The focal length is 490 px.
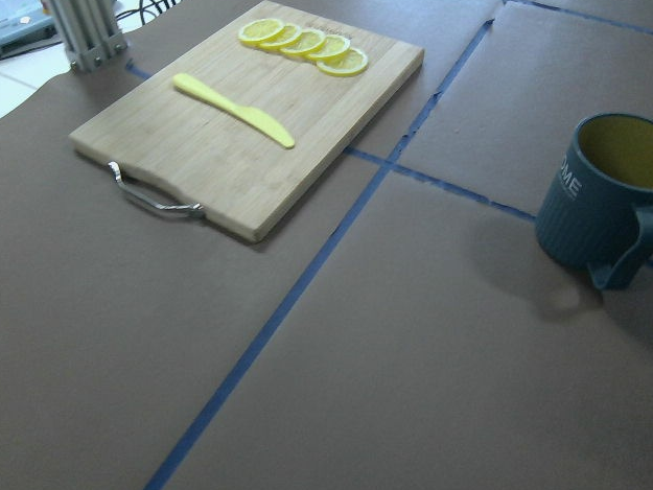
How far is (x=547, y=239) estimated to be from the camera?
402 millimetres

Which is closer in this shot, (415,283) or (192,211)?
(415,283)

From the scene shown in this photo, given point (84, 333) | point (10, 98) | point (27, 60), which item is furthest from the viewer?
point (27, 60)

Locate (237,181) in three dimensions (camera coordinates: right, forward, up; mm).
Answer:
(-81, 444, 58)

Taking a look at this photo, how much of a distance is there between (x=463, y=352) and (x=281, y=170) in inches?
8.92

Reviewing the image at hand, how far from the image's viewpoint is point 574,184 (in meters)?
0.356

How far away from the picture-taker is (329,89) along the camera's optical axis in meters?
0.530

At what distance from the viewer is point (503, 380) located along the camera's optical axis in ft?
1.114

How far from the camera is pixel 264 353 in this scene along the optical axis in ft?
1.164

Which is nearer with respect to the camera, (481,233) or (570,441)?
(570,441)

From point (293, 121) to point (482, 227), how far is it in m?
0.214

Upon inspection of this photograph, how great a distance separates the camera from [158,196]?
451mm

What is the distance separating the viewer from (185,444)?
0.316 m

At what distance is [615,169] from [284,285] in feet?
0.928

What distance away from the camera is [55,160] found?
0.486m

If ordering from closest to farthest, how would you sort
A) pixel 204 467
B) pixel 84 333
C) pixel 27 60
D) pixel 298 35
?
pixel 204 467 < pixel 84 333 < pixel 298 35 < pixel 27 60

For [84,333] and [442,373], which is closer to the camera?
[442,373]

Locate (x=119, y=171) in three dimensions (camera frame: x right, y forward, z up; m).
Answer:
(-0.196, 0.462, 0.069)

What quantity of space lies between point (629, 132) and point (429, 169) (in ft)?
0.549

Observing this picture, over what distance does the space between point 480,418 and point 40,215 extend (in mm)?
407

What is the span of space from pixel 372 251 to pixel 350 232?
28 millimetres

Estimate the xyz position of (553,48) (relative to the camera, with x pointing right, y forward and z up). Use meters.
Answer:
(0.284, 0.607, 0.246)

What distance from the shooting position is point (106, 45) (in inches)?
22.73
